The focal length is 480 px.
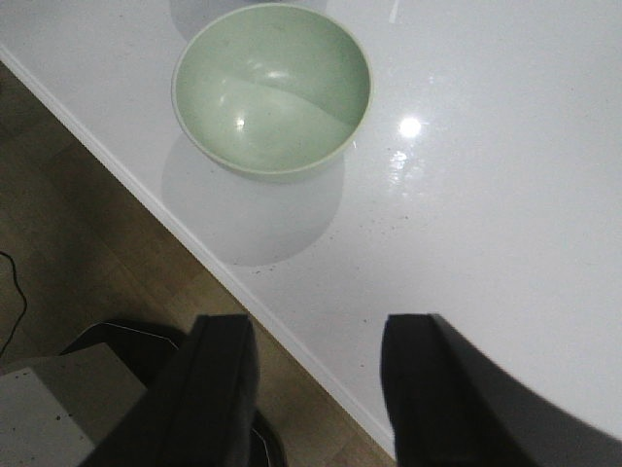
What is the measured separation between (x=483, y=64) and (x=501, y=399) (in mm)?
381

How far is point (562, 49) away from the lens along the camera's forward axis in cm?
41.1

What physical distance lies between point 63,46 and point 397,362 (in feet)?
1.374

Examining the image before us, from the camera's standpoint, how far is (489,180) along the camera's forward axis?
0.367 meters

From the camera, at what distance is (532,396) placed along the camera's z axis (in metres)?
0.079

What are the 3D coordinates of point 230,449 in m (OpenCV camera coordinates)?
(-0.012, 0.036, 0.078)

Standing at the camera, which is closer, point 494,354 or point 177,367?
point 177,367

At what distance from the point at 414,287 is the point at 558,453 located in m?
0.276

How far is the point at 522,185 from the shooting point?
0.366 meters

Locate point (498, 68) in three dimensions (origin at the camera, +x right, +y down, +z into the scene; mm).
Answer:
(159, -128, 403)

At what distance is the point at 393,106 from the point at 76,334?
90.5cm

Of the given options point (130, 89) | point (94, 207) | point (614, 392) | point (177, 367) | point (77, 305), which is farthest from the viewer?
point (94, 207)

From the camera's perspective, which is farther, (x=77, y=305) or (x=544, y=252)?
(x=77, y=305)

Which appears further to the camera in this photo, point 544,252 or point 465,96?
point 465,96

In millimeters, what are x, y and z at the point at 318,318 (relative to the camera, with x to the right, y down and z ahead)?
(7, 66, 330)

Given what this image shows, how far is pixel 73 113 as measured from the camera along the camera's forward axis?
383 millimetres

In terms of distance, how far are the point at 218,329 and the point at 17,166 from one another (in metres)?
1.247

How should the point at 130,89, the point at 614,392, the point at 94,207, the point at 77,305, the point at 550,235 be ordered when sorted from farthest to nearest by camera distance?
the point at 94,207
the point at 77,305
the point at 130,89
the point at 550,235
the point at 614,392

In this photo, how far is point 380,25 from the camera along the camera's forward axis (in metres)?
0.416

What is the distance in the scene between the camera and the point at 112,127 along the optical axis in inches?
14.91

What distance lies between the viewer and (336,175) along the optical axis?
36.6 cm

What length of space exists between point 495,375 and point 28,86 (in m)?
0.425

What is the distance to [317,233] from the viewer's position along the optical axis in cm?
35.1
